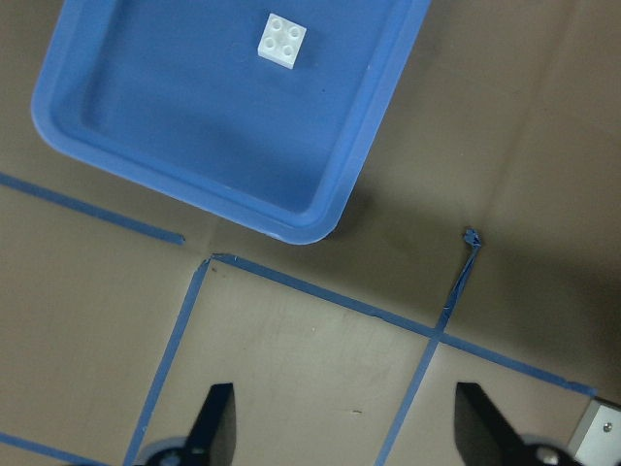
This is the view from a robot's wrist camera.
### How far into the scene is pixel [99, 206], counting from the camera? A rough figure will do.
~40 cm

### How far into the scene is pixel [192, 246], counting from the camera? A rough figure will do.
~41 cm

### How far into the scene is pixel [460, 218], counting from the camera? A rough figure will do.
~44 cm

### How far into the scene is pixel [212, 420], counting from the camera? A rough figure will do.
~12 cm

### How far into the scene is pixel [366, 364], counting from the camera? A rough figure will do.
~45 cm

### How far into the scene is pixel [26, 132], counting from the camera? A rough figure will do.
~39 cm

